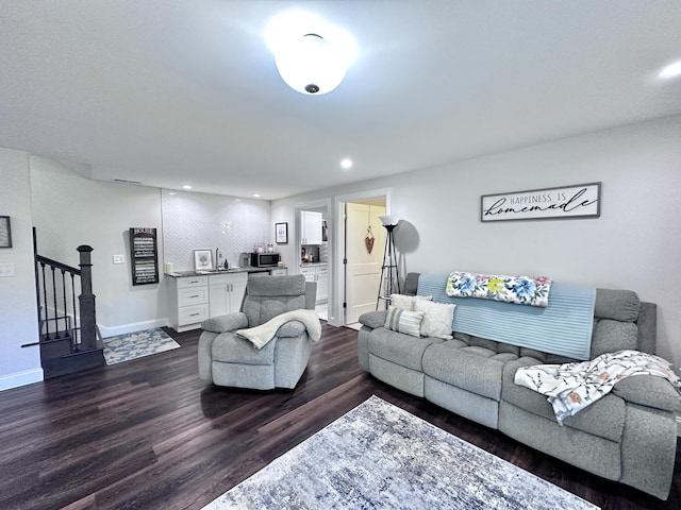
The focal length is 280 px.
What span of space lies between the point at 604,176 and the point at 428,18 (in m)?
2.23

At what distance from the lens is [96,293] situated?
13.8ft

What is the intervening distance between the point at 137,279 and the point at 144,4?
4437 mm

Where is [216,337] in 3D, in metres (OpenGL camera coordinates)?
(-1.20, -0.80, -2.73)

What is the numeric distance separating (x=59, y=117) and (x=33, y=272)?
1805 millimetres

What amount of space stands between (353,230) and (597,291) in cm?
320

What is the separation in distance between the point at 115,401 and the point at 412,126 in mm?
3511

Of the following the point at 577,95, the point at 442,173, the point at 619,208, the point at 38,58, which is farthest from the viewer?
the point at 442,173

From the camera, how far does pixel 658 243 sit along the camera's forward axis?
2.16 metres

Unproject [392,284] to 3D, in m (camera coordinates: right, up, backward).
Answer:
(0.73, -0.41, -3.97)

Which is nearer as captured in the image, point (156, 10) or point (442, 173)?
point (156, 10)

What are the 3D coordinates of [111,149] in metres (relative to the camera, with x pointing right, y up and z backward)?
(-2.26, 1.04, -2.78)

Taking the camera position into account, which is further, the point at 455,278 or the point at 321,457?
the point at 455,278

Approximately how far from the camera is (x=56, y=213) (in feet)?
13.2

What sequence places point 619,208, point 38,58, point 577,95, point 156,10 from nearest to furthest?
1. point 156,10
2. point 38,58
3. point 577,95
4. point 619,208

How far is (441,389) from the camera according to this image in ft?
7.68

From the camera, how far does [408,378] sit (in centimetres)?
256

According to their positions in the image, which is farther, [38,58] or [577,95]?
[577,95]

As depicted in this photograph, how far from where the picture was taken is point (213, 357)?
2.67 meters

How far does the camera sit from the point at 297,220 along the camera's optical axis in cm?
544

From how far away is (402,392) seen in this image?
2701 millimetres

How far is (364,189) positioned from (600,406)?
3.38m

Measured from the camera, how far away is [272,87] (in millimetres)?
1661
